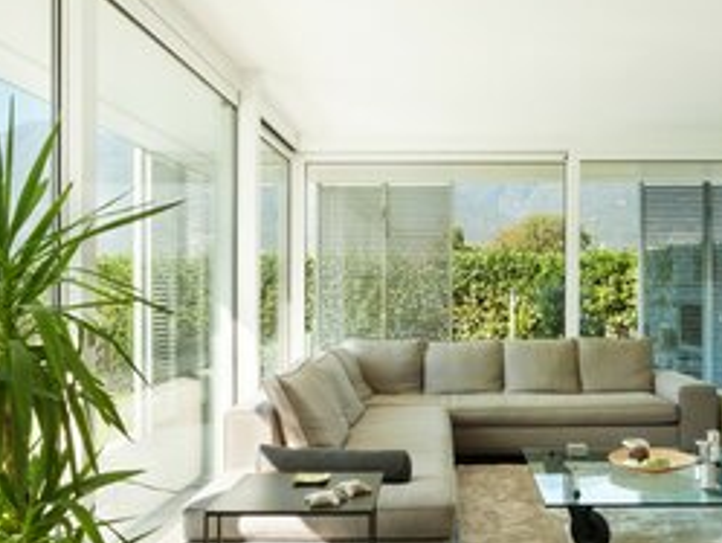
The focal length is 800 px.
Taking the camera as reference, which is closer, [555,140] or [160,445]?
[160,445]

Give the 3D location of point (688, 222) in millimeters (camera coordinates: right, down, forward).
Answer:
(3092, -466, 7245)

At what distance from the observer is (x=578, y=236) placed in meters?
7.25

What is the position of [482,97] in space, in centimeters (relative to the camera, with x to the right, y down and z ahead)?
(93, -129, 598)

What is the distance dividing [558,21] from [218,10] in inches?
69.6

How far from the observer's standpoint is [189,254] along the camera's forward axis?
4.82 meters

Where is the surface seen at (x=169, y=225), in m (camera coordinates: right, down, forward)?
(-1.00, -0.24, 4.56)

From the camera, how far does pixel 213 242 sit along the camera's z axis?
17.3ft

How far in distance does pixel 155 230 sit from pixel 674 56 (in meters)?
3.19

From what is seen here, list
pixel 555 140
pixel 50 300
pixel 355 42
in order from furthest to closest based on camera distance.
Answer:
1. pixel 555 140
2. pixel 355 42
3. pixel 50 300

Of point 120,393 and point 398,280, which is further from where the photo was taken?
point 398,280

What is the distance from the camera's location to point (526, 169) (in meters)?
7.53

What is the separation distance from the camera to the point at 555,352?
6609 millimetres

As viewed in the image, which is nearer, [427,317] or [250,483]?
[250,483]

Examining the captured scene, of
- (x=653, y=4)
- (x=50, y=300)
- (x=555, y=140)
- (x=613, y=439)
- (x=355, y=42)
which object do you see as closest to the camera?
(x=50, y=300)

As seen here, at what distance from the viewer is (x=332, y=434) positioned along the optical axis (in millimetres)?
4286

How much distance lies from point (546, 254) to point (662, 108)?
5.93ft

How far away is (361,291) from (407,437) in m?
3.13

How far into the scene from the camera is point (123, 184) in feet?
13.2

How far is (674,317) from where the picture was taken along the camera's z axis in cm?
721

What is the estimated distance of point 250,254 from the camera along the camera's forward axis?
217 inches

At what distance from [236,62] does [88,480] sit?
3.84 m

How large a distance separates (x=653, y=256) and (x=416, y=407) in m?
2.93
